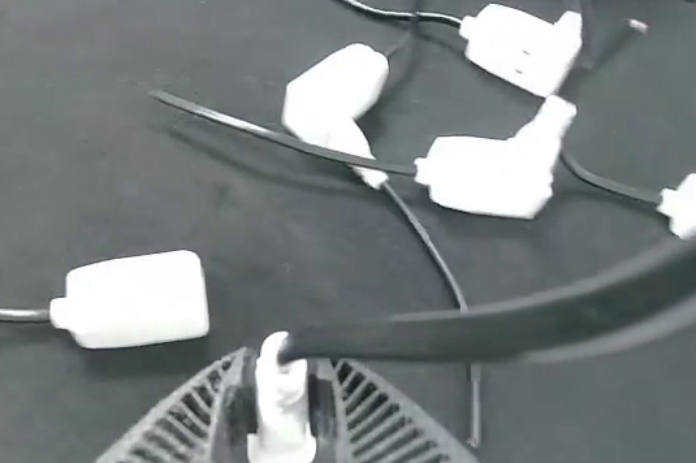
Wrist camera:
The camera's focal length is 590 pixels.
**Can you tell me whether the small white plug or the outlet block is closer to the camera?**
Closer: the small white plug

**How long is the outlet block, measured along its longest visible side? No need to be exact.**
I make the outlet block about 6 centimeters.

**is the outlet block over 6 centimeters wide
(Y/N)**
N

